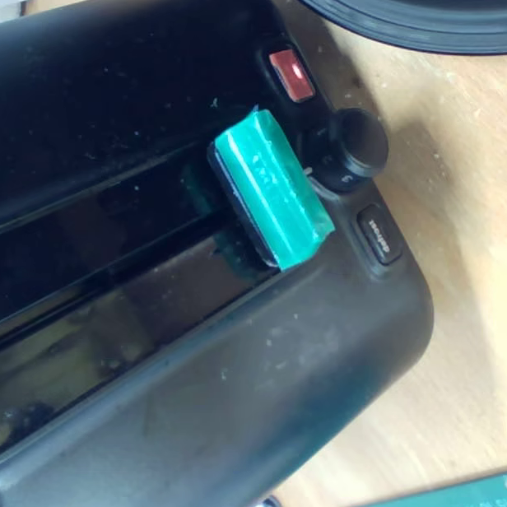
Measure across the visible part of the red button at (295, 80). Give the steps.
True size ~ 2.5 cm
Opposite edges: (279, 51), (305, 98)
Size in pixels = sqrt((305 - 279)**2 + (98 - 51)**2) = 54 px
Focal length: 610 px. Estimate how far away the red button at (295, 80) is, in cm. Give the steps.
Distance = focal length * true size / size in pixels = 610 * 2.5 / 54 = 28.2 cm
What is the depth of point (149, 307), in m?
0.216
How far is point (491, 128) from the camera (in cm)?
27.8
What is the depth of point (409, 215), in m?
0.334
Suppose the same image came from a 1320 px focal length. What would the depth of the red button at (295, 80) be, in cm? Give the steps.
Distance = focal length * true size / size in pixels = 1320 * 2.5 / 54 = 61.1 cm
